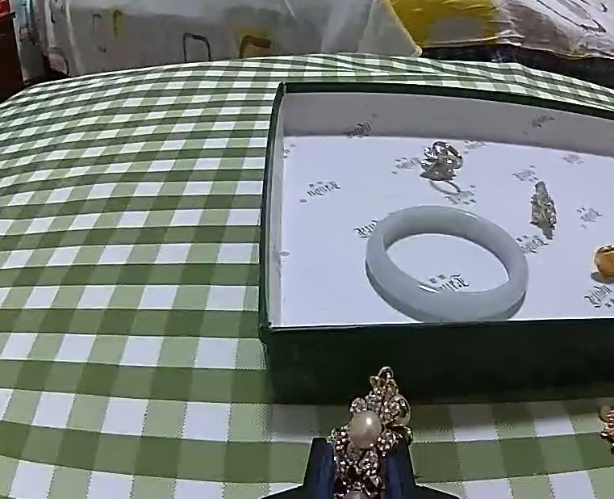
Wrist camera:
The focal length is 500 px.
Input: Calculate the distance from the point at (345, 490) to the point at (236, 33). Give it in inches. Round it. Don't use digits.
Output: twenty-nine inches
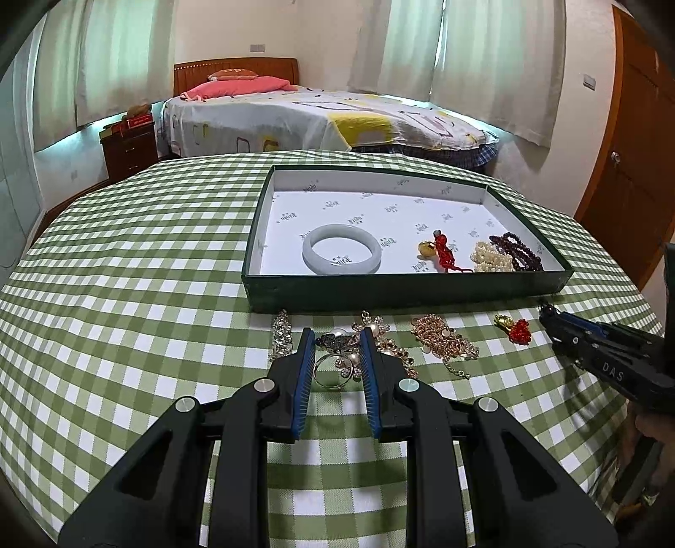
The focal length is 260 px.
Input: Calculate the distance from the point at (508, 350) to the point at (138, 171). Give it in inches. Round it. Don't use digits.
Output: ninety inches
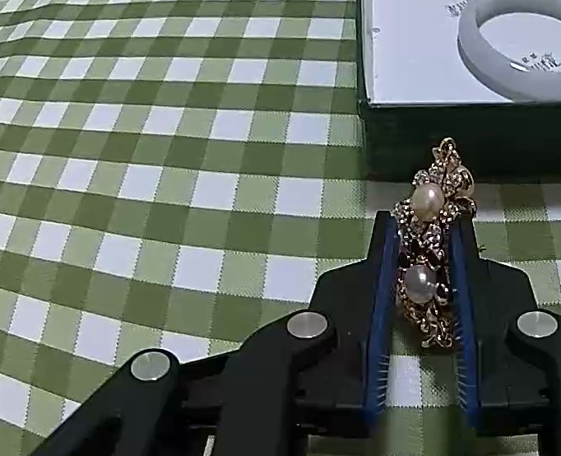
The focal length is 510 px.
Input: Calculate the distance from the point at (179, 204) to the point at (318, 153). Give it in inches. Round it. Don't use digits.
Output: two inches
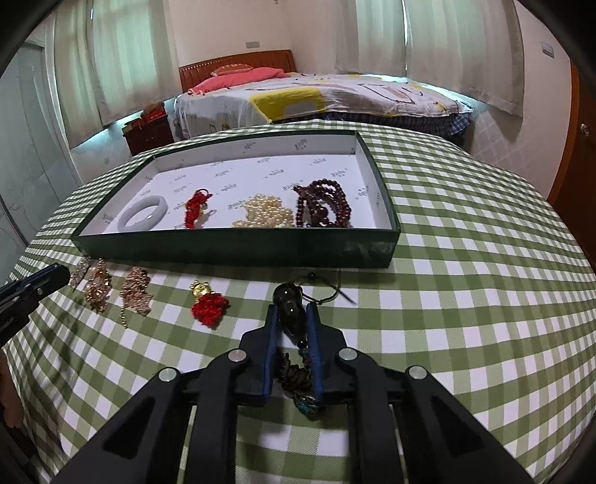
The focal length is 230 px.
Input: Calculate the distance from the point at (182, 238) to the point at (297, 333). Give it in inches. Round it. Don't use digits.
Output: four inches
